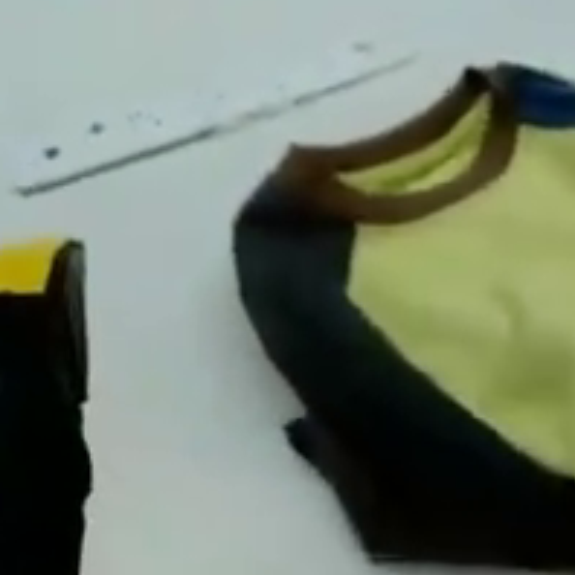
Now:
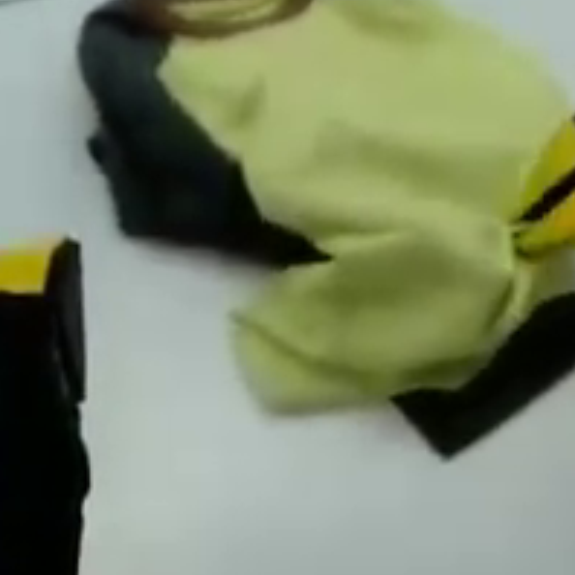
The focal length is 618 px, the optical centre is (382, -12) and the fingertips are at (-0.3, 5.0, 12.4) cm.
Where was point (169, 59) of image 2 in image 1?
[357, 266]
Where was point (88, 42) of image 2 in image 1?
[248, 261]
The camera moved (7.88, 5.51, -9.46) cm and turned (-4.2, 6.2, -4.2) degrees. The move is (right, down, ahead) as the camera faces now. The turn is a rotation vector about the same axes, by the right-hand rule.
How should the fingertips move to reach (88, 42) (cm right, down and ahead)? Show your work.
Same point in image 1: (248, 261)
Lens distortion: too large to triangulate
Depth by eye: about 30.5 cm
Right of the camera: about -15.8 cm
Down from the camera: about 2.9 cm
From the fingertips = (right, down, depth) - fingertips = (-15.8, 2.9, 30.5) - (-0.3, 5.0, 12.4) = (-15.5, -2.1, 18.1) cm
Would closing now pinch that exact spot? no
